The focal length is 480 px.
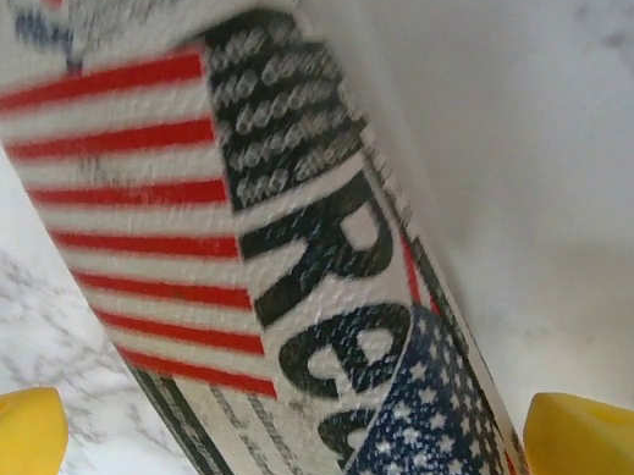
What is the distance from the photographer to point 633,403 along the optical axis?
10.2cm

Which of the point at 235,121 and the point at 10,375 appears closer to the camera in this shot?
the point at 235,121

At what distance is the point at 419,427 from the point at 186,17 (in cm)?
6.9

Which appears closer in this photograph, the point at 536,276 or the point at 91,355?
the point at 536,276

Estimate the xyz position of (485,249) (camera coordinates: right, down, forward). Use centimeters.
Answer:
(3.3, 0.2, 9.6)

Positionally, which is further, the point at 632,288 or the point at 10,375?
the point at 10,375

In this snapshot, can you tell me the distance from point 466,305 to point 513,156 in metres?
0.032

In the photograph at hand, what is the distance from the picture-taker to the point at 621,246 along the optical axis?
91mm

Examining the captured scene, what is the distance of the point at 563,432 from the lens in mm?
83

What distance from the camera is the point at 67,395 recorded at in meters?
0.136

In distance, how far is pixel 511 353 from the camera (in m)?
0.103

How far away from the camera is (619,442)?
0.237 ft

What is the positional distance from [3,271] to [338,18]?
109mm

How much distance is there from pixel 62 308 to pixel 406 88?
4.06 inches

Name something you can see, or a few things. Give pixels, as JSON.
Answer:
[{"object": "pouch", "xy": [269, 238]}]

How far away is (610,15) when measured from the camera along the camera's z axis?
7.9cm

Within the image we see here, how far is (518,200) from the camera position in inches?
3.62

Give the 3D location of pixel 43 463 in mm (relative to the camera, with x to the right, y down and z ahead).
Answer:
(-50, 41, 85)
